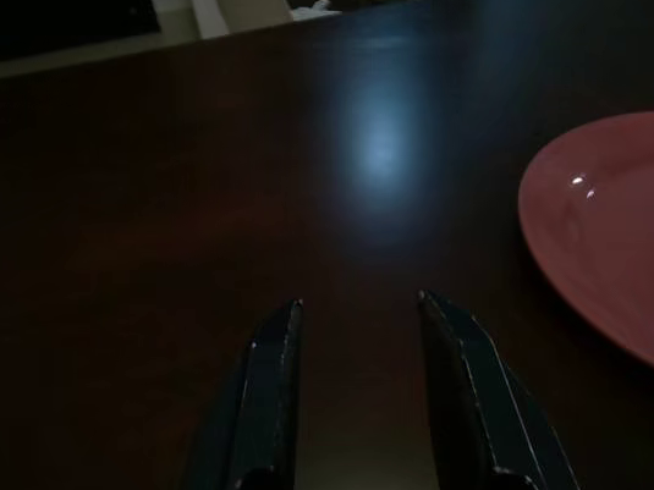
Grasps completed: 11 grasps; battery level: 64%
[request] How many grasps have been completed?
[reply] 11 grasps have been completed.
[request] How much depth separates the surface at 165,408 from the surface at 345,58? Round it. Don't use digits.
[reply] nine inches
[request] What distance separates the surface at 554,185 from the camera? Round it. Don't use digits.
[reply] ten inches
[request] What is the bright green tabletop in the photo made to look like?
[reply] The tabletop isn't bright green; it is a very dark brown.
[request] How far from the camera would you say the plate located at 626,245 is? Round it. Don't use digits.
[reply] nine inches
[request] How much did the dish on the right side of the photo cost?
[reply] Can't tell from the photo.
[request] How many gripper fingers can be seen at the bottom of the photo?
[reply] Two fingers.
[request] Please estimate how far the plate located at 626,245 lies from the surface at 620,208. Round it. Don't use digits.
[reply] one inch
